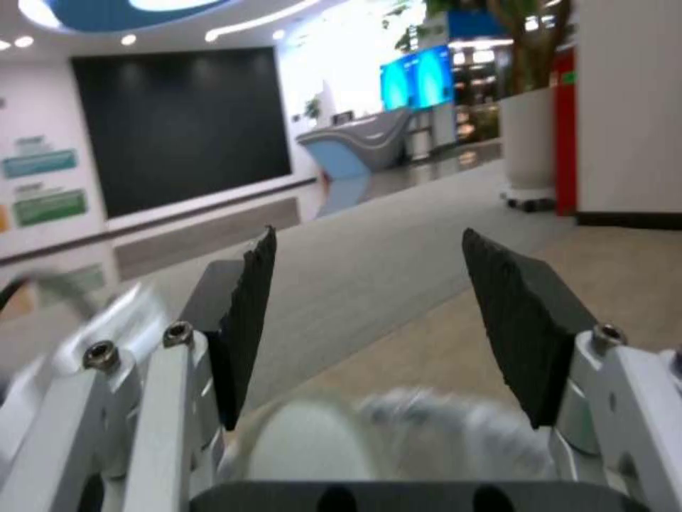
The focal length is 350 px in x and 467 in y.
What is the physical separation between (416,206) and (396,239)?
82.6cm

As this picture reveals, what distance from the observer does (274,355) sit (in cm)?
107.5

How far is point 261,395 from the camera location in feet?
2.96

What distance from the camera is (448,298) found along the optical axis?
3.770 ft

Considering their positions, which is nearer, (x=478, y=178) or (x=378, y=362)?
(x=378, y=362)

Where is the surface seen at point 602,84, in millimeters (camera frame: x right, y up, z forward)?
(1020, 490, 1335)

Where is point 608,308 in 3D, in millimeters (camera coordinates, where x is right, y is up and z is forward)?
(680, -109, 867)

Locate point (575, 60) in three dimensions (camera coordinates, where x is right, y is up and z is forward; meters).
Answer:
(1.051, 0.646, 1.535)

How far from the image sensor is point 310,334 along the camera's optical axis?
3.771 feet

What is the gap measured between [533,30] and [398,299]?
1403 mm

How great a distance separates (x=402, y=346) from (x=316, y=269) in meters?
0.93

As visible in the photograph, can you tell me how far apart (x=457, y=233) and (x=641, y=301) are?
38.20 inches

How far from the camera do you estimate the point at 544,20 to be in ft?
5.78

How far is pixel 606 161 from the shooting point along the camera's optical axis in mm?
1367

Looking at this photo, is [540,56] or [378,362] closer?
[378,362]

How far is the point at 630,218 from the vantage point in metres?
1.33

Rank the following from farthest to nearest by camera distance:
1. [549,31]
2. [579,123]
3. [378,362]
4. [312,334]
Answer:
[549,31] → [579,123] → [312,334] → [378,362]

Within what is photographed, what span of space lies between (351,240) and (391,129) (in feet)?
11.39

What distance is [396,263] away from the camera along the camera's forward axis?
1617mm

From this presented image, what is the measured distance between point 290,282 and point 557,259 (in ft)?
3.75

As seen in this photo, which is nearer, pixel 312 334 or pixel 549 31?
pixel 312 334

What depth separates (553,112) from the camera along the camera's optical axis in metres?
1.70

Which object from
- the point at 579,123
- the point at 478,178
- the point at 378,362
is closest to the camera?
the point at 378,362
